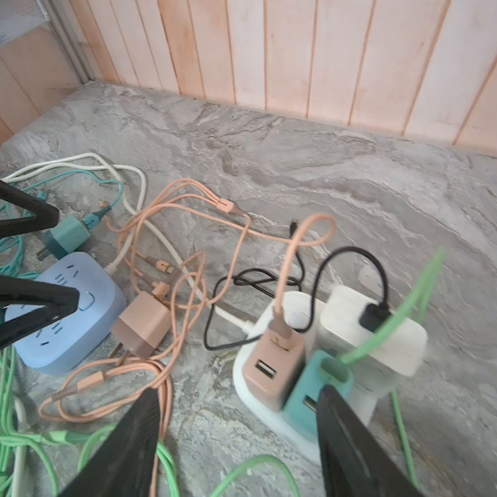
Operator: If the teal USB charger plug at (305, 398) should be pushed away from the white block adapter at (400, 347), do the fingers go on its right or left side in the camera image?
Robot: right
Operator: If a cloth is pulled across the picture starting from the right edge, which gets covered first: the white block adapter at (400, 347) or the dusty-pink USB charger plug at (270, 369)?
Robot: the white block adapter
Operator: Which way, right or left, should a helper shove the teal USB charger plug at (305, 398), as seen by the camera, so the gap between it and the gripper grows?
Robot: right
